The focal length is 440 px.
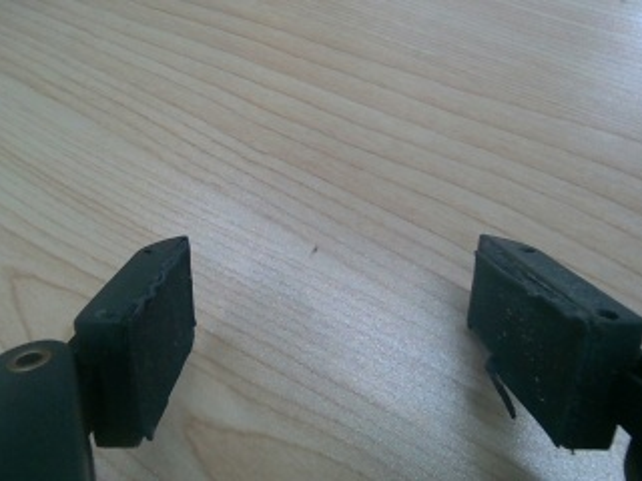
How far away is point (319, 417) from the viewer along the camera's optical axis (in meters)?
0.098

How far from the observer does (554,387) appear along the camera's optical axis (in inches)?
2.81

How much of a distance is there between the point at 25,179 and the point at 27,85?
0.054 metres

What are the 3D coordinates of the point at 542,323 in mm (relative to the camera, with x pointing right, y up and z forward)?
(36, -14, 73)

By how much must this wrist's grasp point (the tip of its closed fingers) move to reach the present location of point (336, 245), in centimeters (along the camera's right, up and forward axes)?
(0.2, 0.7, 0.9)

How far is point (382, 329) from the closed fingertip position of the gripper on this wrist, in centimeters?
1.9

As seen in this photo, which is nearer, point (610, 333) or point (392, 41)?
point (610, 333)

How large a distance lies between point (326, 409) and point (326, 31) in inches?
5.62

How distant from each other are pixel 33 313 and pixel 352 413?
9.0cm

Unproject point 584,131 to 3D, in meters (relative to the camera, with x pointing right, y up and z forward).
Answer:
(0.080, 0.033, 0.138)

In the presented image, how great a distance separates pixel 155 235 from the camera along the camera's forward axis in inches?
4.98

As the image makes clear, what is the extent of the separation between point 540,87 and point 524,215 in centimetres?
5.4

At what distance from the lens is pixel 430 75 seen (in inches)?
6.13

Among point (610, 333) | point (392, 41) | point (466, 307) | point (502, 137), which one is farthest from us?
point (392, 41)

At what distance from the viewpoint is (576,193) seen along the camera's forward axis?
12.6 centimetres

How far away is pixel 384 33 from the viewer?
17.0 centimetres

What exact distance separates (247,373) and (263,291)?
0.022m

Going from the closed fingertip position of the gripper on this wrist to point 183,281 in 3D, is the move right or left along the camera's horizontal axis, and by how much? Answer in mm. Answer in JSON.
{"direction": "left", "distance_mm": 29}

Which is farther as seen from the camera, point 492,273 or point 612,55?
point 612,55

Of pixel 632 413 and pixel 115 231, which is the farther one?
pixel 115 231

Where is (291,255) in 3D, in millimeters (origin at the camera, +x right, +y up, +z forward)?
(-8, -4, 121)

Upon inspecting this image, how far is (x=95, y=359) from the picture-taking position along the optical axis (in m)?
0.062

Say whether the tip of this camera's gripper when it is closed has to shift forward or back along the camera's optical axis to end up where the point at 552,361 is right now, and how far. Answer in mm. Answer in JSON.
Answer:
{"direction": "back", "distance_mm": 41}

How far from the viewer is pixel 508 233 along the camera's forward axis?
0.121 metres

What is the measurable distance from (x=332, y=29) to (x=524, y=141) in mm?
87

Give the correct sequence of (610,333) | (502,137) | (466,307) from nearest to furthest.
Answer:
(610,333)
(466,307)
(502,137)

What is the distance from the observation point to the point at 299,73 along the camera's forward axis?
16.1 cm
